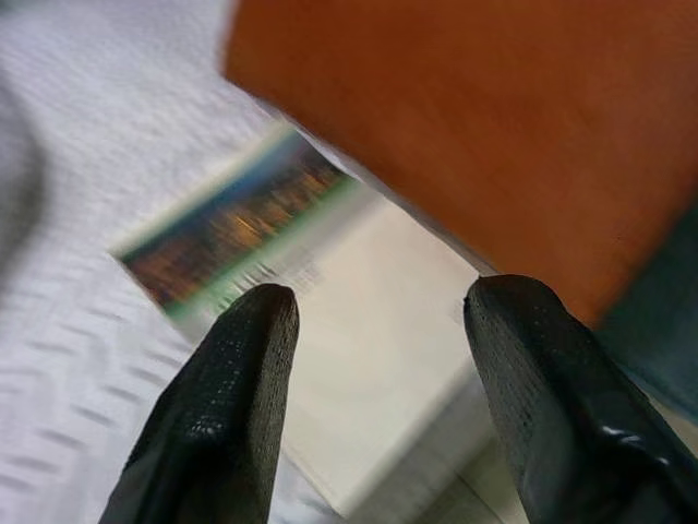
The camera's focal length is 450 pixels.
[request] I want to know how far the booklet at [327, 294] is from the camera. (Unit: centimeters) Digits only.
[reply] 32.3
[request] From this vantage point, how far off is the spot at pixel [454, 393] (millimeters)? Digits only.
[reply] 285
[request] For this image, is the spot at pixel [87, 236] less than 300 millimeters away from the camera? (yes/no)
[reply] no
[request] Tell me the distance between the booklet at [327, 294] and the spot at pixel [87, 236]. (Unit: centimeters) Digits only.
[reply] 22.3
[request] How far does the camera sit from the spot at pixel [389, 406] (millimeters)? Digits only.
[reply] 275
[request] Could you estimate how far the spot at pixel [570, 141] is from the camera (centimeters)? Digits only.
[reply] 27.2
